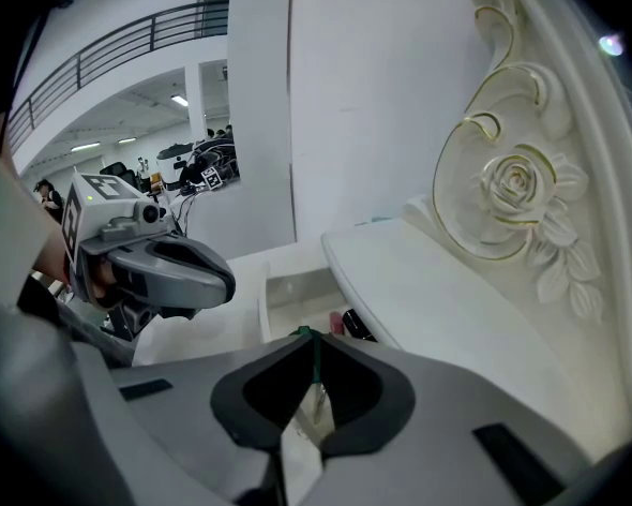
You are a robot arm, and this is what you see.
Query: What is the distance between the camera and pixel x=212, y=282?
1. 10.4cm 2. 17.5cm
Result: 1
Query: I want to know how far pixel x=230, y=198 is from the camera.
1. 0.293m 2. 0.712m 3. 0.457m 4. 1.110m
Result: 2
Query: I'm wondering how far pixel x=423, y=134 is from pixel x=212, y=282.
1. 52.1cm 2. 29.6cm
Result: 2
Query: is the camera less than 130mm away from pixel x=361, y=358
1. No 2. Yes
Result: 2
